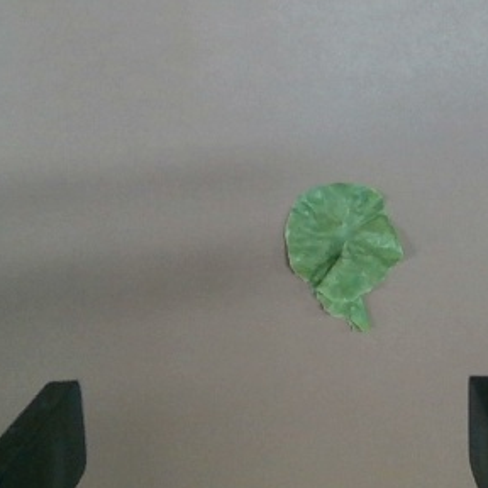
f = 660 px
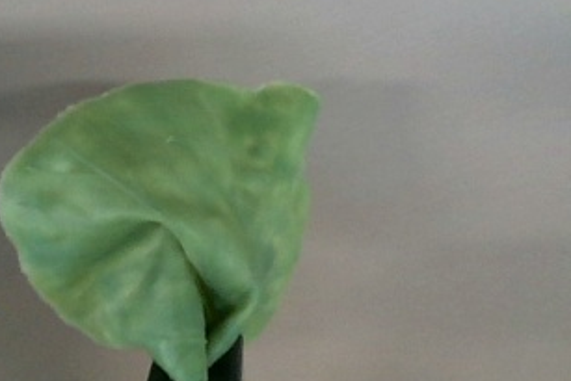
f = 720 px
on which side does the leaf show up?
Left.
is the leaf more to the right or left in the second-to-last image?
Right.
